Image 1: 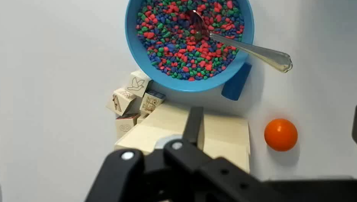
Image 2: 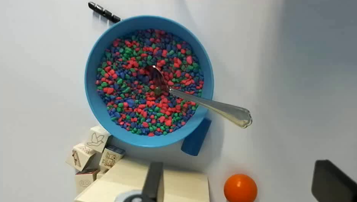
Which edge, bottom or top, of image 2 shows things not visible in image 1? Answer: top
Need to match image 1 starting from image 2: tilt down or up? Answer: down
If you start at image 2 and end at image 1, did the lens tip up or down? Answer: down
